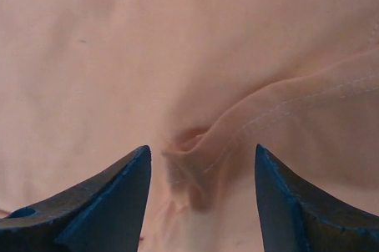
* **end effector to the puckered sleeve hem at [315, 105] axial:** 23 millimeters
* **required lateral move for the puckered sleeve hem at [315, 105]:** right
